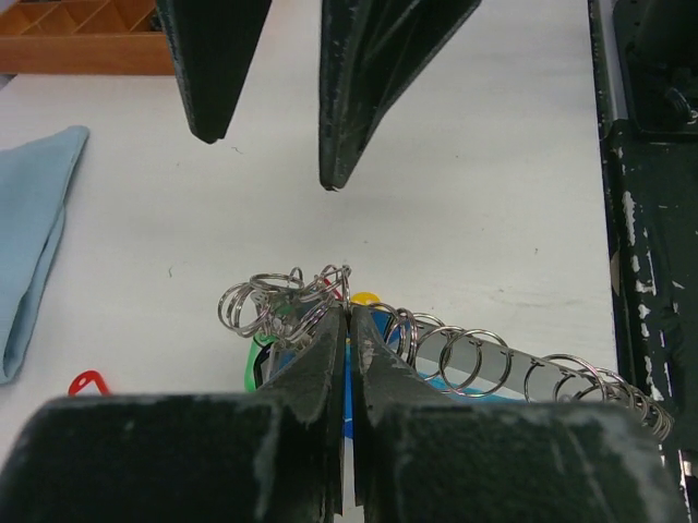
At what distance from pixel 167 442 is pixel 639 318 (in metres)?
0.279

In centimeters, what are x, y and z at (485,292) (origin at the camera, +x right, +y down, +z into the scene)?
(8.3, 2.0, 27.2)

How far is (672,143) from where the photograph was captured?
313 millimetres

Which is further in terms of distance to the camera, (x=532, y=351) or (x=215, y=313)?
(x=215, y=313)

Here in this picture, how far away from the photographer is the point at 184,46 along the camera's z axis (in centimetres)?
12.7

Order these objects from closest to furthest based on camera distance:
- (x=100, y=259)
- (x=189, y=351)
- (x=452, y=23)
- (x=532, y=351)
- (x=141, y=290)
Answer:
(x=452, y=23) < (x=532, y=351) < (x=189, y=351) < (x=141, y=290) < (x=100, y=259)

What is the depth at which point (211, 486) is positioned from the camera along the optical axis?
30mm

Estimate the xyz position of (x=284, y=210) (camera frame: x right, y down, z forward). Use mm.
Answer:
(-57, -40, 340)

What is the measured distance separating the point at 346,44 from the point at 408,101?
31.1 cm

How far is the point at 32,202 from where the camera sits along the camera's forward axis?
1.221ft

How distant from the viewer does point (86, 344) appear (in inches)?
11.74

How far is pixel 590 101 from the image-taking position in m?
0.357

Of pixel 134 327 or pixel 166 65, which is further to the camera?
pixel 166 65

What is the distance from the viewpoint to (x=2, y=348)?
10.99 inches

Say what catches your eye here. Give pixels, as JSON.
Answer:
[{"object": "keyring", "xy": [480, 365]}]

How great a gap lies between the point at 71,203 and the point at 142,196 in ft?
0.239

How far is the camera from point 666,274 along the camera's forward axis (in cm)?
25.7

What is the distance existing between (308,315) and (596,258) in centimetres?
20.5
